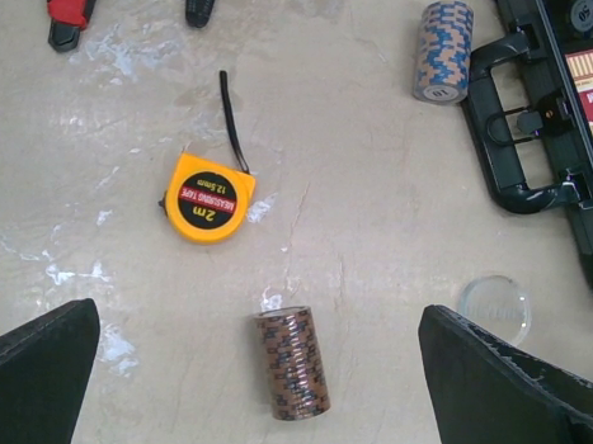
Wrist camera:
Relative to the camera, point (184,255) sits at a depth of 387 mm.
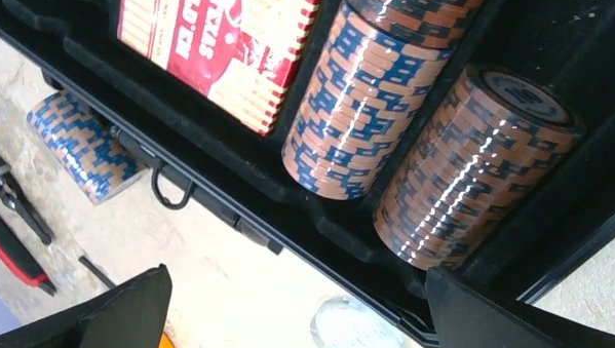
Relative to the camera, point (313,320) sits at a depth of 285 mm.
